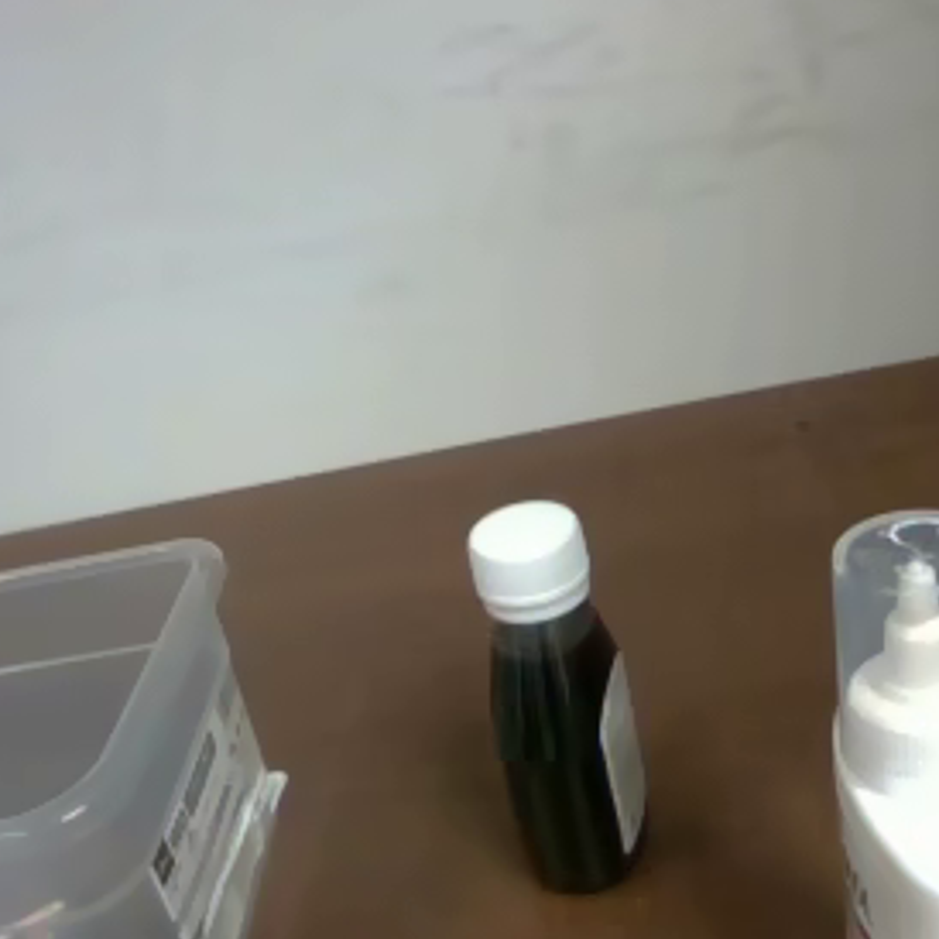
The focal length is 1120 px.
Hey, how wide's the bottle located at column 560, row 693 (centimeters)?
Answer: Approx. 4.0 centimeters.
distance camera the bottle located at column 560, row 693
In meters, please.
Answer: Approx. 0.296 meters.
